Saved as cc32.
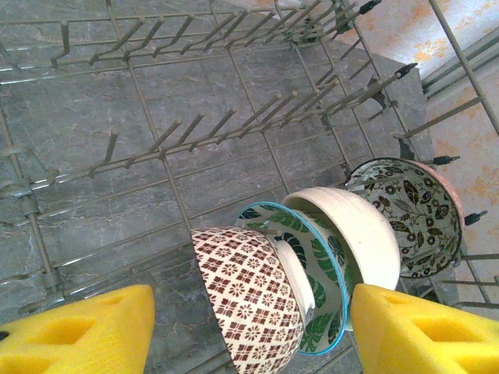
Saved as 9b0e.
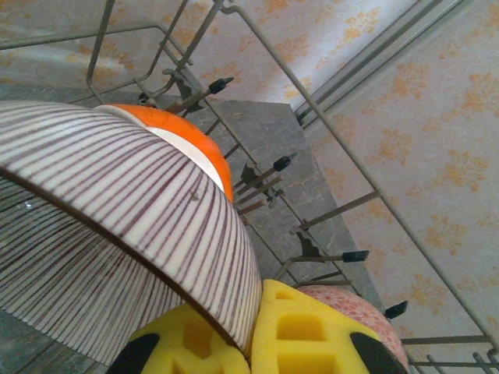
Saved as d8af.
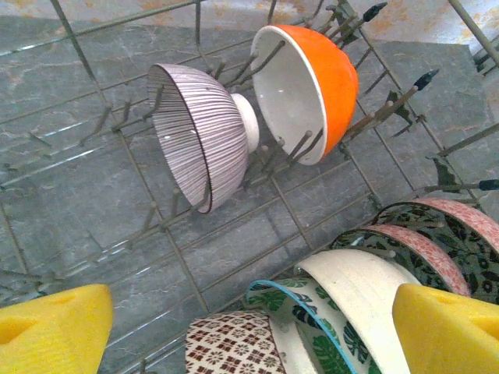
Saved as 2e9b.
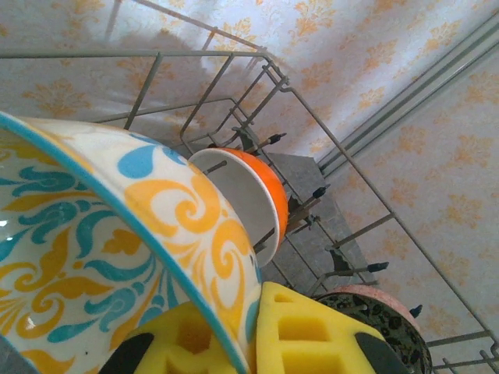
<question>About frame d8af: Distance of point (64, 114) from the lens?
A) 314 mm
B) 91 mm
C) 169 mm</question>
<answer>A) 314 mm</answer>
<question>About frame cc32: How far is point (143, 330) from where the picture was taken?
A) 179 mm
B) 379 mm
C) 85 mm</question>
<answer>C) 85 mm</answer>
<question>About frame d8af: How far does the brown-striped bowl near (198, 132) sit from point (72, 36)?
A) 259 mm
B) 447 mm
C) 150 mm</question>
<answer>C) 150 mm</answer>
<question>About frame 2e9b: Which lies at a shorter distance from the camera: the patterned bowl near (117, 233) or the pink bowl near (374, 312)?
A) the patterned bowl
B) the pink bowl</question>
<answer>A) the patterned bowl</answer>
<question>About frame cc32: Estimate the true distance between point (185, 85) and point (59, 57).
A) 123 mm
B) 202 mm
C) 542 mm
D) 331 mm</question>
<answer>A) 123 mm</answer>
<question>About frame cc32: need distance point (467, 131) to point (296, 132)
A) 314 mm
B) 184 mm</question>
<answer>A) 314 mm</answer>
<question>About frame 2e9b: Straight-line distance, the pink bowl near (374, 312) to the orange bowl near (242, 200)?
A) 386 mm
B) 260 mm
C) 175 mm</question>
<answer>C) 175 mm</answer>
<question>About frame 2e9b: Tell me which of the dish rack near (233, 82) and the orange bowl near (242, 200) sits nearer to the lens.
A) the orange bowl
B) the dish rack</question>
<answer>A) the orange bowl</answer>
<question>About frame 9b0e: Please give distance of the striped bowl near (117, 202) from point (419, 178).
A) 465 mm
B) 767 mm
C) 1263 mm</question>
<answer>A) 465 mm</answer>
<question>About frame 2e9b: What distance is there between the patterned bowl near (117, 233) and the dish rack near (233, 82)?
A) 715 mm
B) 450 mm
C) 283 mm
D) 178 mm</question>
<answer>C) 283 mm</answer>
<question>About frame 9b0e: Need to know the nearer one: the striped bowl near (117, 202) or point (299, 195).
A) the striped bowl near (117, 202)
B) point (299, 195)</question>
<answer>A) the striped bowl near (117, 202)</answer>
